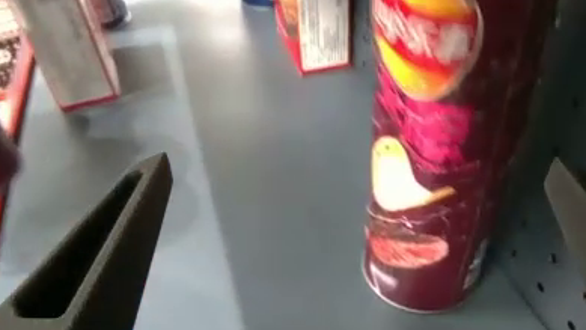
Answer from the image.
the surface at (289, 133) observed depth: 40.4 centimetres
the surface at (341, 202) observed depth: 34.2 centimetres
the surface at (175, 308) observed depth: 28.7 centimetres
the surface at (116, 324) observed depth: 9.1 centimetres
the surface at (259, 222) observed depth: 33.2 centimetres
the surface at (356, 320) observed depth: 27.0 centimetres
